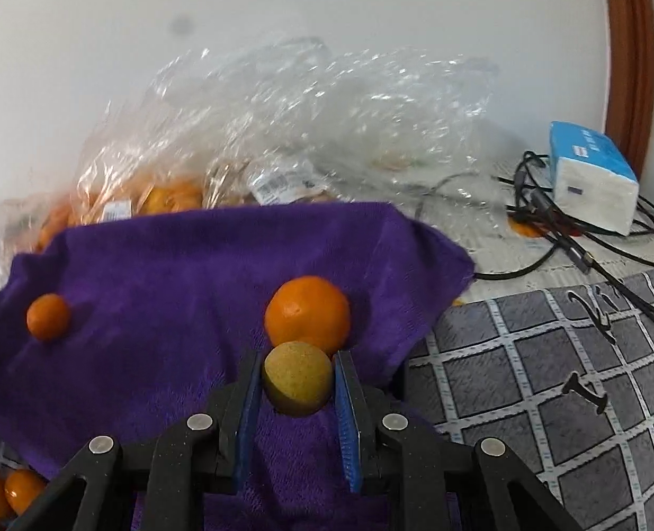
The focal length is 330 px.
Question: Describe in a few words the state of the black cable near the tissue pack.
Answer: Loosely coiled and tangled

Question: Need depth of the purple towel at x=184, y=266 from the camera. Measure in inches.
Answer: 9.4 inches.

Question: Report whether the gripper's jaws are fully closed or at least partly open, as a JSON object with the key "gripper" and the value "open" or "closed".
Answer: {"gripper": "open"}

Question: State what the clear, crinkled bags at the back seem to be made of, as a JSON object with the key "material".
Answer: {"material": "plastic"}

